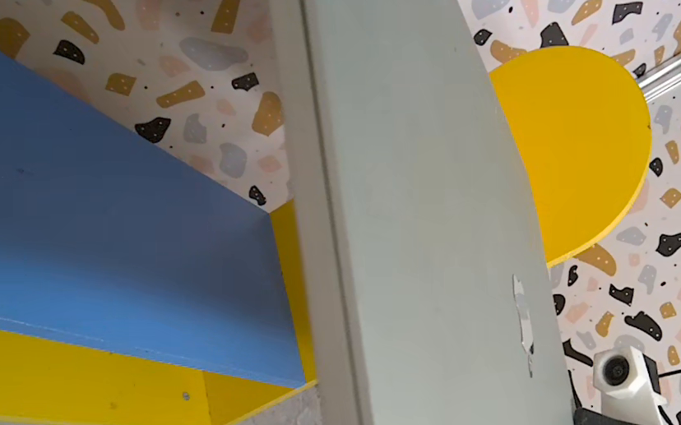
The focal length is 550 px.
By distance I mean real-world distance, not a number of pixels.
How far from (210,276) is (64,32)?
23.2cm

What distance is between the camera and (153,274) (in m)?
0.462

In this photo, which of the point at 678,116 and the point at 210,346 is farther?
the point at 678,116

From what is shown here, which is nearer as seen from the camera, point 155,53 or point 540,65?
point 540,65

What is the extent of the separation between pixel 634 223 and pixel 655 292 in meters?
0.099

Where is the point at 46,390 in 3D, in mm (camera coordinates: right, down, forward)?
(-241, 143, 492)

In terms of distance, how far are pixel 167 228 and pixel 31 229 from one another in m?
0.118

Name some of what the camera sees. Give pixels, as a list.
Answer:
- laptop (426, 247)

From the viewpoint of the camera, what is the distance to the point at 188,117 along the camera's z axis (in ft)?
2.205

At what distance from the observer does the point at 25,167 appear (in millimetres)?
421

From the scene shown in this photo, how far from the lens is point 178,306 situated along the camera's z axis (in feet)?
1.529

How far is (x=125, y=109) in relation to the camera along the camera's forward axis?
2.119 ft

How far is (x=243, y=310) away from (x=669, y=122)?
634 millimetres

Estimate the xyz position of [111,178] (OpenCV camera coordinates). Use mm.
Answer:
(-172, -18, 480)

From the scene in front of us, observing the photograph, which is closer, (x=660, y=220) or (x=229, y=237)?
(x=229, y=237)

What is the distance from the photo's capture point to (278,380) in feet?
1.742

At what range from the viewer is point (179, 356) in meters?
0.441

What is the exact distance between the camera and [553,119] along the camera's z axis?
0.499m
